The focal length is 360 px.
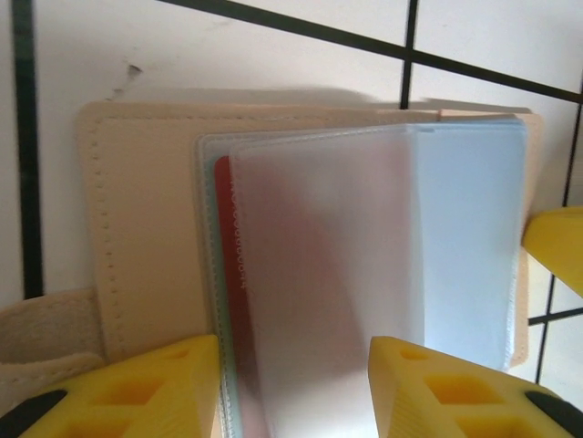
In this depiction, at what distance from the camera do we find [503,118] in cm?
13.1

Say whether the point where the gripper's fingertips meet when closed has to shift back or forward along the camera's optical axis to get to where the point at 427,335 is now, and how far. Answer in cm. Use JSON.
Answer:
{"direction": "forward", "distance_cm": 2.7}

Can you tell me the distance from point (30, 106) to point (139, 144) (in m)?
0.022

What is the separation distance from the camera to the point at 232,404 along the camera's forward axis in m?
0.096

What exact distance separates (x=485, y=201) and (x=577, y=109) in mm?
75

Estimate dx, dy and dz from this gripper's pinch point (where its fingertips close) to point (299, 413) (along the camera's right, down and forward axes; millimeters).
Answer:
(1, 22, 11)

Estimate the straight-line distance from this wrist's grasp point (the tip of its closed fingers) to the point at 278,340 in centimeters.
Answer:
0.7

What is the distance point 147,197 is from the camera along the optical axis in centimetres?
7.9

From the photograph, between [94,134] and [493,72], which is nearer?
[94,134]

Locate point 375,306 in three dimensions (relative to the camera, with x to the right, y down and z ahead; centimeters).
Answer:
(2.6, 2.6, 10.9)

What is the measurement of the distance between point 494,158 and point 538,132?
0.122 ft

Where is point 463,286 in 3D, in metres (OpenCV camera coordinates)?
(0.062, 0.023, 0.127)

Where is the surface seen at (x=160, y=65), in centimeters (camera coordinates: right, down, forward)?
(-3.0, -3.6, 8.2)

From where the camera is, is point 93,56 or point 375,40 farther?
point 375,40

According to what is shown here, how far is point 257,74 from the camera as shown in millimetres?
92

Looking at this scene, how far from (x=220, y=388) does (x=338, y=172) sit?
0.065 m

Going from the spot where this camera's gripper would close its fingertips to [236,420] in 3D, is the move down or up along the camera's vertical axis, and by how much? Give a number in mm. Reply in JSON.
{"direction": "down", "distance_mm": 20}

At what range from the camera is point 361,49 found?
10.4cm

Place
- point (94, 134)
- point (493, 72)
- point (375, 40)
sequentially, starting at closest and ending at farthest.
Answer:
1. point (94, 134)
2. point (375, 40)
3. point (493, 72)

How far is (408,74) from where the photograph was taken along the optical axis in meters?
0.113

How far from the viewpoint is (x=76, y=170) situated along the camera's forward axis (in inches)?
3.01

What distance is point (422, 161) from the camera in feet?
0.354

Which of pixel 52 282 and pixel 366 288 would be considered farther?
pixel 366 288

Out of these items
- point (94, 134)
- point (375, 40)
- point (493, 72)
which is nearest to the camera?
point (94, 134)

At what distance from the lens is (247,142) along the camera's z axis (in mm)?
87

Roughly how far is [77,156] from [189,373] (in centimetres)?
5.1

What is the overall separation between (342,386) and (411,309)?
0.032 m
